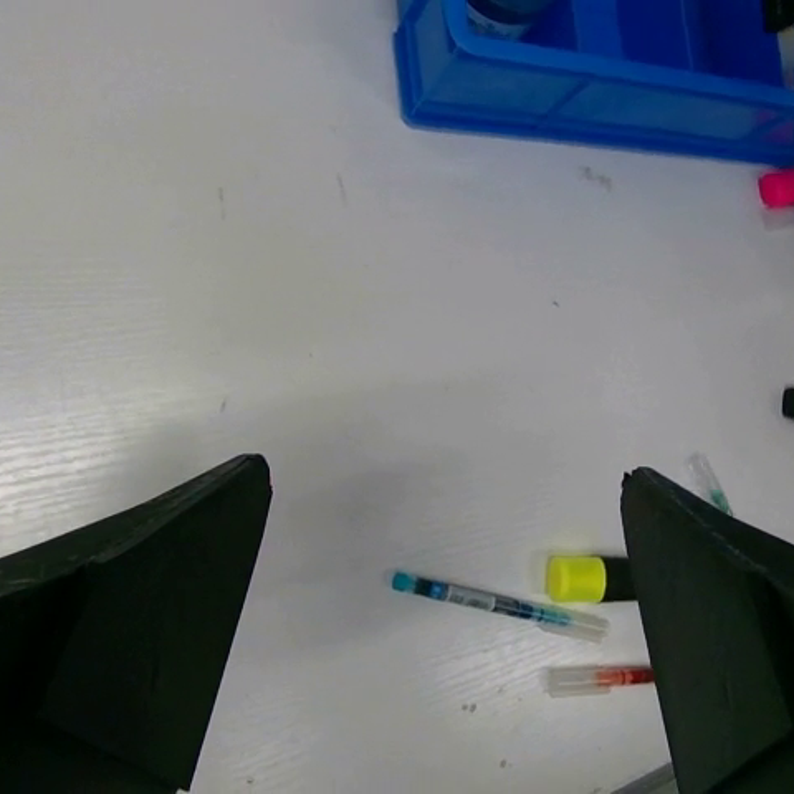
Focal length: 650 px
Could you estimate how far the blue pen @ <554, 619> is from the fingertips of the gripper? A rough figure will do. 26 cm.
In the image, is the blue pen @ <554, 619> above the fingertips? No.
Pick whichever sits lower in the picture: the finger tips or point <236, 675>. Point <236, 675>.
